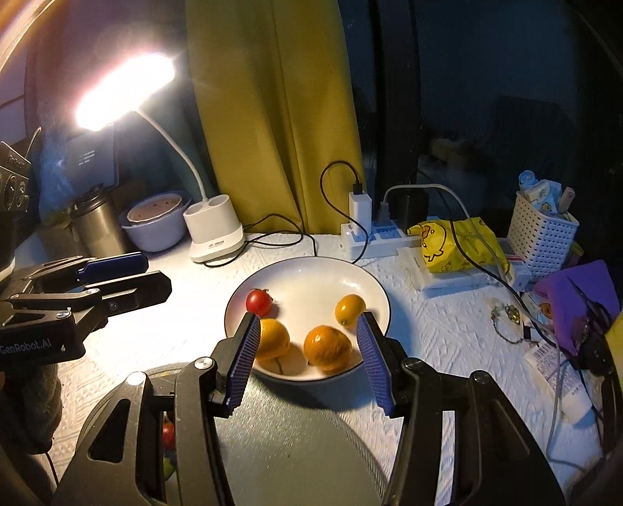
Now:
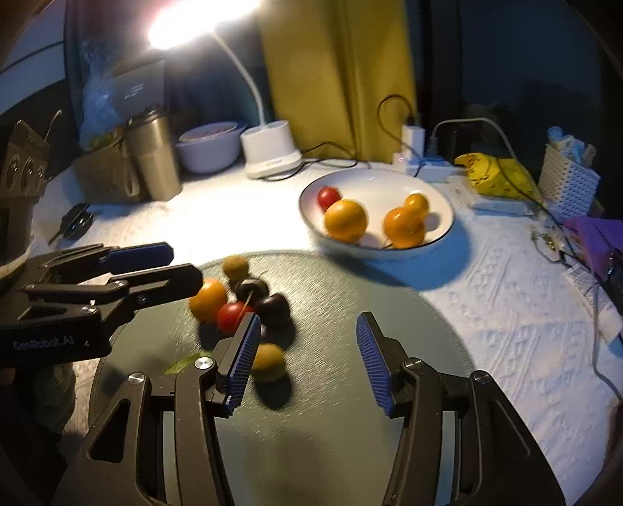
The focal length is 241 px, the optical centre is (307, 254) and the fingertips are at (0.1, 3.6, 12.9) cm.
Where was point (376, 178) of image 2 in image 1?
[314, 268]
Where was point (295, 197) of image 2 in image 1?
[232, 292]
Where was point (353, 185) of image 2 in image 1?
[289, 278]
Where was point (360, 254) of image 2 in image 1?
[283, 382]
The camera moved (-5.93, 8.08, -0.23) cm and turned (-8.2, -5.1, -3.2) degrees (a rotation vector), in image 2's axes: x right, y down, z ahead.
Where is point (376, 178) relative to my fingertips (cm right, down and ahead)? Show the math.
Same point in image 1: (314, 268)
Lens distortion: too large to triangulate
Estimated depth ≈ 31.6 cm
Right of the camera ≈ 9.7 cm
Down from the camera ≈ -10.8 cm
From the fingertips = (right, down, depth) − fingertips = (9.7, -10.8, 31.6) − (0.1, 3.6, 12.9) = (9.6, -14.4, 18.7) cm
Between the fingers? no
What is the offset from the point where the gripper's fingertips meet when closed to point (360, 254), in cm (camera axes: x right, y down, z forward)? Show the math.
Same point in image 1: (283, 382)
Lens distortion: too large to triangulate
Estimated depth ≈ 20.7 cm
Right of the camera = (x − centre x) × depth / focal length = (360 − 307) × 20.7 / 241 = 4.6 cm
Down from the camera = (y − centre y) × depth / focal length = (254 − 254) × 20.7 / 241 = 0.0 cm
From the fingertips = (right, down, depth) − fingertips = (4.6, 0.0, 20.7) − (0.1, 3.6, 12.9) = (4.5, -3.6, 7.8) cm
Between the fingers? no
